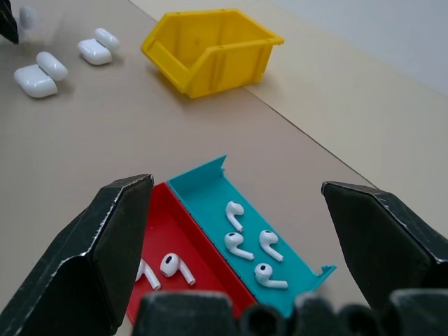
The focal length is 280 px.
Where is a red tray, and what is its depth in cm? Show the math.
Position in the image: (173, 231)
Edge pixels: (159, 280), (209, 241)
Size in pixels = √((209 - 159)² + (280 - 241)²) = 63 px
Actual size ≈ 4.9 cm
Distance = focal length × actual size / size in pixels = 280 × 4.9 / 63 = 21.8 cm
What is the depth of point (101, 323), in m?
0.064
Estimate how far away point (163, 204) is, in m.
0.248
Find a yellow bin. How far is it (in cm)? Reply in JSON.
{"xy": [208, 52], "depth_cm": 33.3}
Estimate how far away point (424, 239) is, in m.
0.060
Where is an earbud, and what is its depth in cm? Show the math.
Position in the image: (268, 238)
Edge pixels: (266, 230), (273, 258)
Size in pixels = √((273 - 266)² + (258 - 230)²) = 29 px
Actual size ≈ 2.5 cm
Distance = focal length × actual size / size in pixels = 280 × 2.5 / 29 = 24.1 cm
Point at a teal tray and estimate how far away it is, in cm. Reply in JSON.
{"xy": [204, 190], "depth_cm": 27.7}
